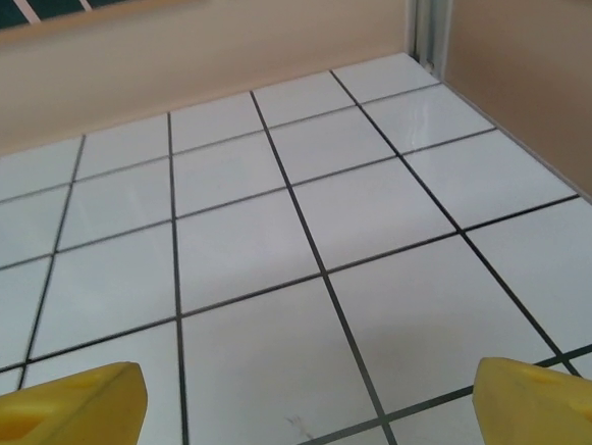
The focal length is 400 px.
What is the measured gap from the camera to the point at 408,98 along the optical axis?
418 millimetres

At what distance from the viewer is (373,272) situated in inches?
10.39

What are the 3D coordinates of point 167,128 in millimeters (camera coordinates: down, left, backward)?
(-104, 142, -450)

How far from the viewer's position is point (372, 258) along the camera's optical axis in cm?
27.4

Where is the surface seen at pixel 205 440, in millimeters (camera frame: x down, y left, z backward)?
(112, 47, -203)

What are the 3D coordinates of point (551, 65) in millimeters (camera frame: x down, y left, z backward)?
(-137, -225, -351)

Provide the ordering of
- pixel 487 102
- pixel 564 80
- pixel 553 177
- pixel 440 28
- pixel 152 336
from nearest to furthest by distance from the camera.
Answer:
1. pixel 152 336
2. pixel 553 177
3. pixel 564 80
4. pixel 487 102
5. pixel 440 28

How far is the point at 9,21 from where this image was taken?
419mm

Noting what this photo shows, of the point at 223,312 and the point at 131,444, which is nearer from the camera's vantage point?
the point at 131,444

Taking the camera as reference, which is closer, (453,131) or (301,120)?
(453,131)

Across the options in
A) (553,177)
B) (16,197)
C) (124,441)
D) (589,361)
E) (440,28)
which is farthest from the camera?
(440,28)

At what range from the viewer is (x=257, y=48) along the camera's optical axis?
19.45 inches

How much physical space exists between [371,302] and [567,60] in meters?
0.272

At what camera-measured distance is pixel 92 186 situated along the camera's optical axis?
15.28 inches

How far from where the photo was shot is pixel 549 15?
34.2cm

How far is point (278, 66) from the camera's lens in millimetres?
514

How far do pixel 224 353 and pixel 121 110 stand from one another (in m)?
0.381

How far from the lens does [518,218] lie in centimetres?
27.8

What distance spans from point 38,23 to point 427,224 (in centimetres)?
44.1

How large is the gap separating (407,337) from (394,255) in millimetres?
62

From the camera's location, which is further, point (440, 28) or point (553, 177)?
point (440, 28)

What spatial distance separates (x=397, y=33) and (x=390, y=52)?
2.4cm

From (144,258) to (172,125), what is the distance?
200 mm
